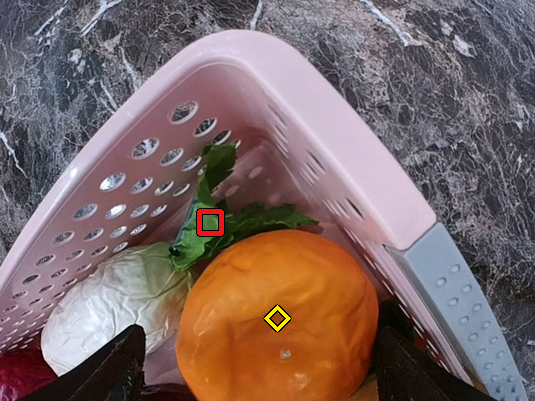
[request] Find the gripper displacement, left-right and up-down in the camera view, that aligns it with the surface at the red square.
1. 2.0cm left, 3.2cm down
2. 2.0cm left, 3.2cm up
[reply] 2.
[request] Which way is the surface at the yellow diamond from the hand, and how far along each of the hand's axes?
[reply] 0.5cm right, 2.0cm up, 0.4cm back
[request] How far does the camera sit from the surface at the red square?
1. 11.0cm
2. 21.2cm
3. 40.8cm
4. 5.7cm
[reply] 1.
